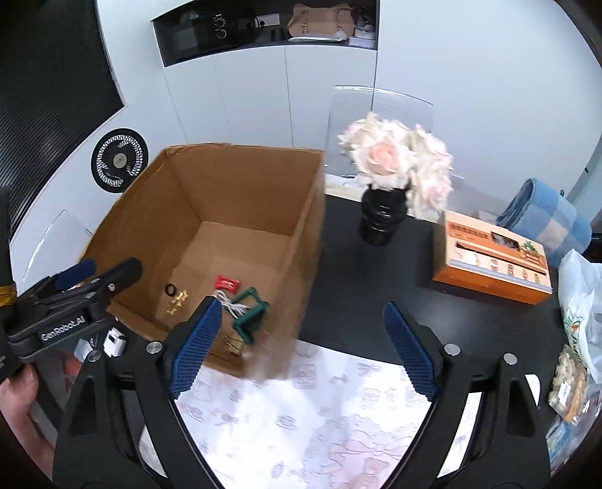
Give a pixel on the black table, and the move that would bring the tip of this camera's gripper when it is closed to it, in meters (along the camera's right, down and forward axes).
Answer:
(376, 271), offset (0.143, 0.026, 0.298)

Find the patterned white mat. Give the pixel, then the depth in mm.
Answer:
(319, 421), 280 mm

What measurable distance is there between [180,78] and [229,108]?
418 mm

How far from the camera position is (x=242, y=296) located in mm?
388

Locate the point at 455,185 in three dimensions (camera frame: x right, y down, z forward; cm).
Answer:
(88.7, -30.6, 110.2)

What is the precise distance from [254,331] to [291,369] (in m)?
0.088

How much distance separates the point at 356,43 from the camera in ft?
2.501

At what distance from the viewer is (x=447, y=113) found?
81.3cm

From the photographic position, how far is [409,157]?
0.921 ft

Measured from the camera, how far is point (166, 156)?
1.136ft

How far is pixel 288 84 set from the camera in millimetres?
971

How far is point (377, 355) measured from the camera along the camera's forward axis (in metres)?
0.337

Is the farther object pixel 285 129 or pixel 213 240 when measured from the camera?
pixel 285 129

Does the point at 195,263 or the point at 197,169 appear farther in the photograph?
the point at 195,263

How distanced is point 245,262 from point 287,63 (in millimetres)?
983

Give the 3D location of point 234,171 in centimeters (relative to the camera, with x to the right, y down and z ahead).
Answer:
(-10.8, -10.8, 35.3)

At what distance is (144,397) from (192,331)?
0.124ft

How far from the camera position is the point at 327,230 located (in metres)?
0.488

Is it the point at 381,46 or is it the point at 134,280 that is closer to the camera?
the point at 134,280
